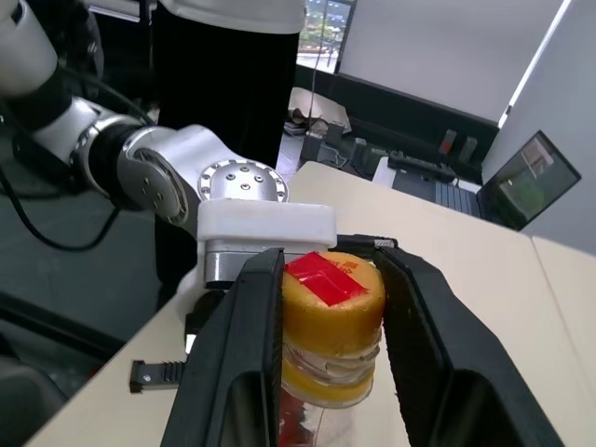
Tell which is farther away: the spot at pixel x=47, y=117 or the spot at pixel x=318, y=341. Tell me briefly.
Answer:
I'd go with the spot at pixel x=47, y=117.
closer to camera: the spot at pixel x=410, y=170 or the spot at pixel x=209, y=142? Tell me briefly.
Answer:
Closer: the spot at pixel x=209, y=142
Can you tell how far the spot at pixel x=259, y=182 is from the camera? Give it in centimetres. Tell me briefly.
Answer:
The camera is 21.7 cm from the spot at pixel x=259, y=182.
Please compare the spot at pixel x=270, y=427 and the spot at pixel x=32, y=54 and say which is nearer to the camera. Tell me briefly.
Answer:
Pretty sure it's the spot at pixel x=270, y=427.
